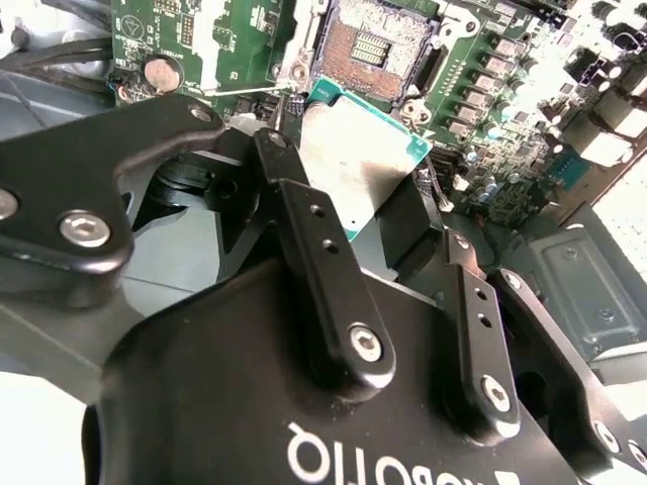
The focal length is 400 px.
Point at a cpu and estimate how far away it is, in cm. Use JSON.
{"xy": [360, 153], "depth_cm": 14.1}
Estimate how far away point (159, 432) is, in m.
0.053
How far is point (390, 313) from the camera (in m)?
0.087
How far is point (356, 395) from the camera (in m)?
0.065
